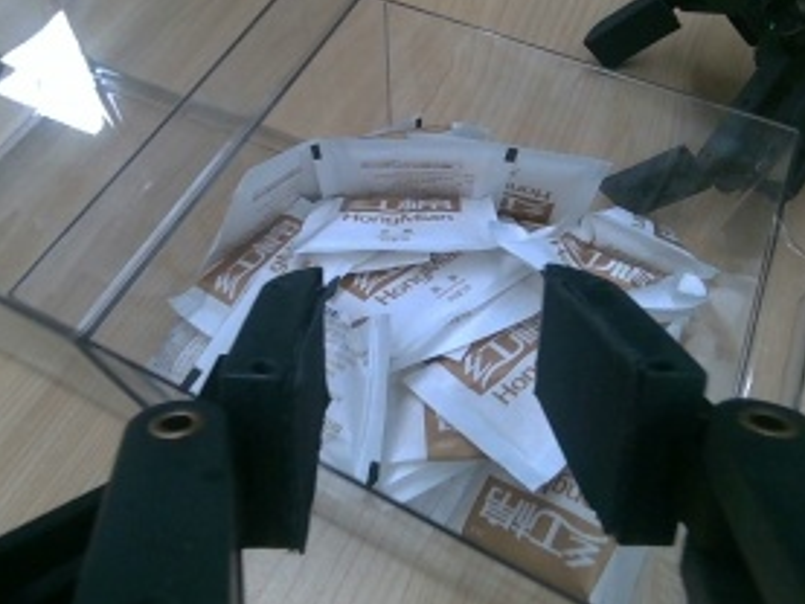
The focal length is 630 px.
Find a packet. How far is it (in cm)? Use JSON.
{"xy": [417, 225], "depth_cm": 21.2}
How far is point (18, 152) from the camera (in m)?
0.318
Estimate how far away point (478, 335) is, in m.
0.188
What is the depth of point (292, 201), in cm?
23.6
